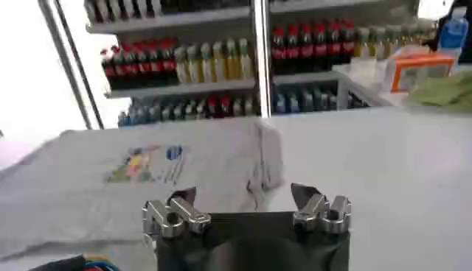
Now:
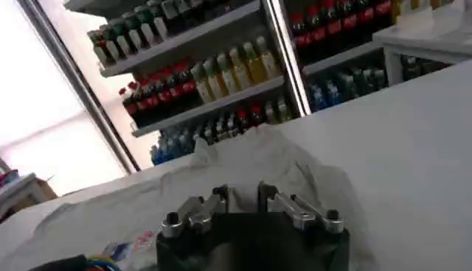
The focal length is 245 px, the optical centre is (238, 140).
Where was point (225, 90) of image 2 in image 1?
[201, 78]
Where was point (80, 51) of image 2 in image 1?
out of view
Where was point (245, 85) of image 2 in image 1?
[220, 78]
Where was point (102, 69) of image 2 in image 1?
[88, 25]
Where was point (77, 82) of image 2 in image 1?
[56, 30]
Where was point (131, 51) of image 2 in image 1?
[122, 16]
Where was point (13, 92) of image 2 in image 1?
out of view
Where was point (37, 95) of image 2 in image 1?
out of view
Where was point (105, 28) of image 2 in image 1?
out of view
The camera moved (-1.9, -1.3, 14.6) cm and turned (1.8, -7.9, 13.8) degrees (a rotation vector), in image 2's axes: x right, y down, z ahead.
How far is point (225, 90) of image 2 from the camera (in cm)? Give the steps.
Match in image 1: (201, 78)
Lens distortion: small
With the camera's turn undone = (201, 78) rotated by (-1.8, 7.9, -13.8) degrees = (222, 93)
Shift in x = 222 − 225 = -3 px, too small to triangulate
Estimated depth ≈ 126.7 cm
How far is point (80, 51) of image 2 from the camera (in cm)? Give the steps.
Match in image 1: out of view, so can't triangulate
Estimated depth ≈ 187.1 cm
